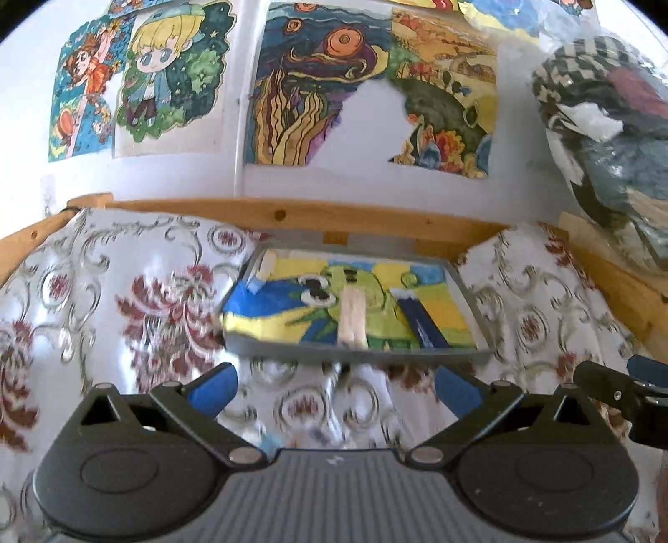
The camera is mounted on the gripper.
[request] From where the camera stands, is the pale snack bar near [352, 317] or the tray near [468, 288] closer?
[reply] the pale snack bar
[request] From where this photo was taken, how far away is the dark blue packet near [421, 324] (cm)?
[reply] around 43.0 centimetres
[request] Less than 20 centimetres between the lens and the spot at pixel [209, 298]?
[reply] no
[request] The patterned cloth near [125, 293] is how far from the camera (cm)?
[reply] around 32.5 centimetres
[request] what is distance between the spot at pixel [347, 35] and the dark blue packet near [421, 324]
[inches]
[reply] around 22.5 inches
